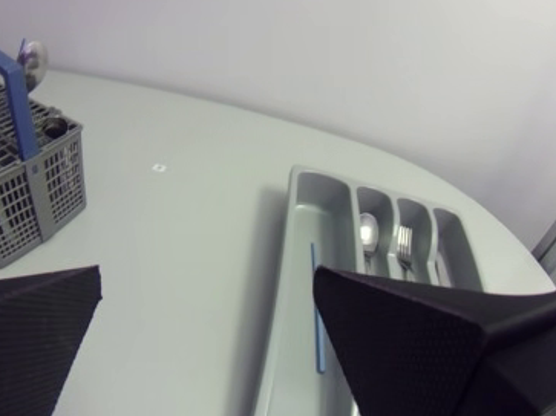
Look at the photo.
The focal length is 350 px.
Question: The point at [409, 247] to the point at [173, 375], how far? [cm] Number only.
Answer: 36.2

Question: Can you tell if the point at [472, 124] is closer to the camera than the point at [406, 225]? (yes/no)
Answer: no

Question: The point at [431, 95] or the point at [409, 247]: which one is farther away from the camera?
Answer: point at [431, 95]

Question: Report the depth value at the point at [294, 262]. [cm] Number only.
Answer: 41.9

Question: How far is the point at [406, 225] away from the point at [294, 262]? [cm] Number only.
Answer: 19.9

